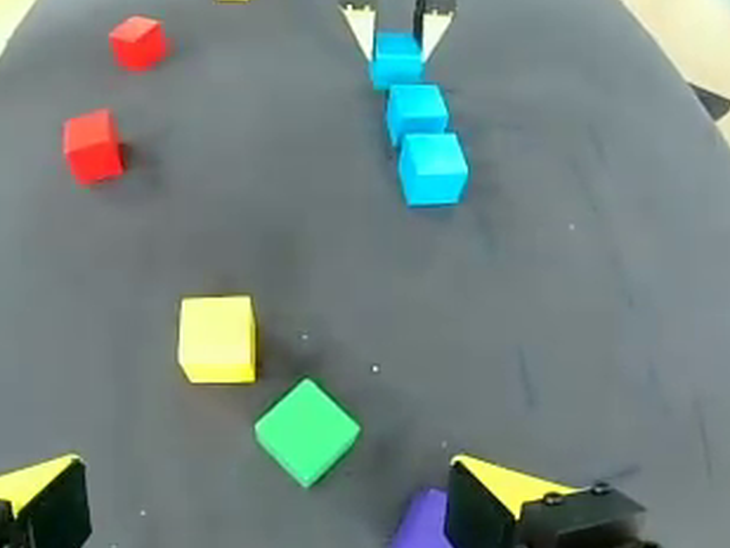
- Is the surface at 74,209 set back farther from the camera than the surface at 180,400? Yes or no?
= Yes.
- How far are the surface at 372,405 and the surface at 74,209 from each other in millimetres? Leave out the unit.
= 207
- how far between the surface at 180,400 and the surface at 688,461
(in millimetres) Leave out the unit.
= 272
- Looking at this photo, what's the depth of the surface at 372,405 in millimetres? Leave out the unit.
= 223
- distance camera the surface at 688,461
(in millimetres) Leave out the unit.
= 221
